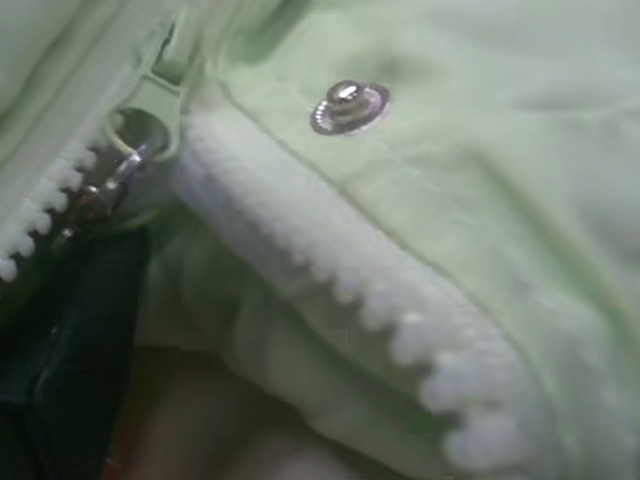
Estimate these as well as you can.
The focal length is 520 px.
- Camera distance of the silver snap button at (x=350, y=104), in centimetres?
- 8 cm
